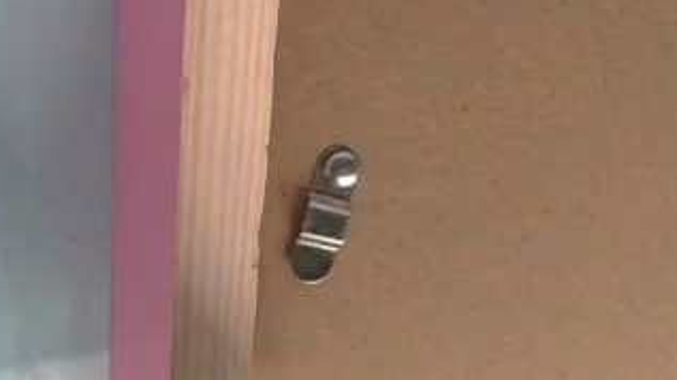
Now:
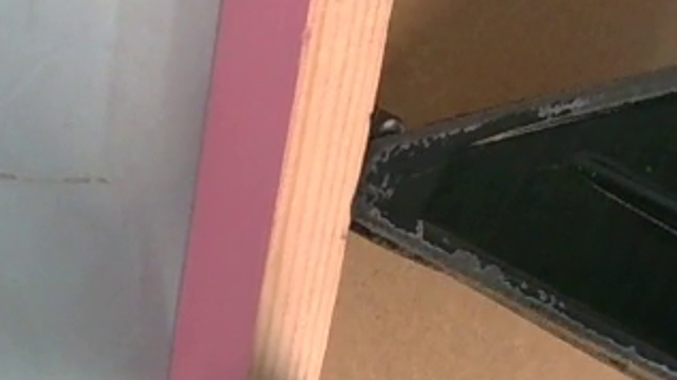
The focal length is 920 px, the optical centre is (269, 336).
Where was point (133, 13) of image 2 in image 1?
out of view
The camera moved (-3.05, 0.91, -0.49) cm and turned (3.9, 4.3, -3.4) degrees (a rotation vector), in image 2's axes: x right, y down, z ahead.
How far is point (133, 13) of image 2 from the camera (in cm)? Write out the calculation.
In image 1: out of view, so can't triangulate
Depth ≈ 12.9 cm
